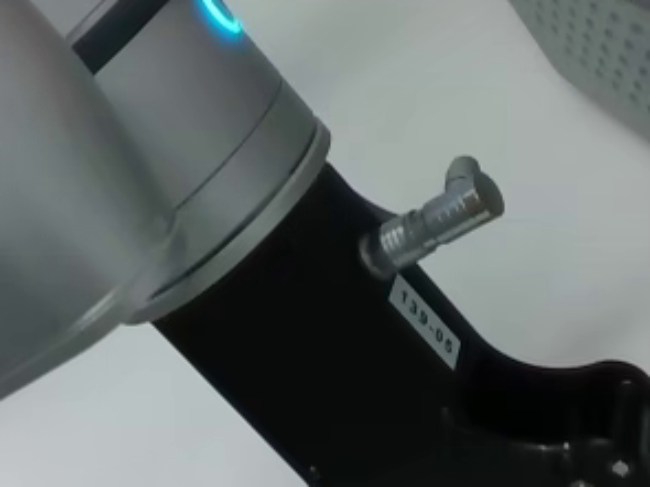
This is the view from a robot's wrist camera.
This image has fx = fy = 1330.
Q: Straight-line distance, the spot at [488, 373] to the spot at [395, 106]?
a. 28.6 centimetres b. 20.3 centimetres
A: a
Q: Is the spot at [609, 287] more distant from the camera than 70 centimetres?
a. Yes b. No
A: b
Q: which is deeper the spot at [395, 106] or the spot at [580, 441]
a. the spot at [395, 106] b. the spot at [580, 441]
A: a
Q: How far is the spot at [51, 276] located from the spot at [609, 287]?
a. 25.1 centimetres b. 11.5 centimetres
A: a
